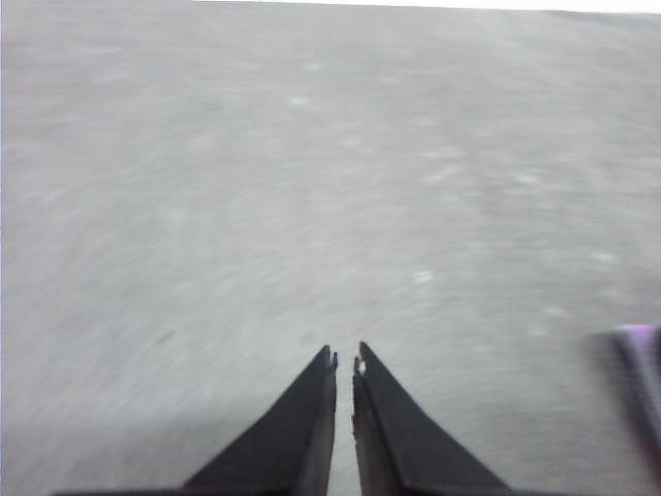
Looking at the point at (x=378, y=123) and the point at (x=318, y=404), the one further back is the point at (x=378, y=123).
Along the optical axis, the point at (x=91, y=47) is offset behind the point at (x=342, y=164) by 4.9in.
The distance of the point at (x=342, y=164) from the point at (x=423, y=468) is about 12.6in.
